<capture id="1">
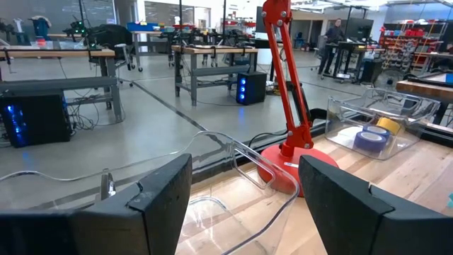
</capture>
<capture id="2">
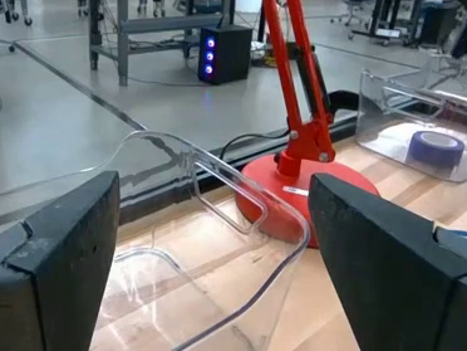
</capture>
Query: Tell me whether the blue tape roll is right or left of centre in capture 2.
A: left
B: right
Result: B
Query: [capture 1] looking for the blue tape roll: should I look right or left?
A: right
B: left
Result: A
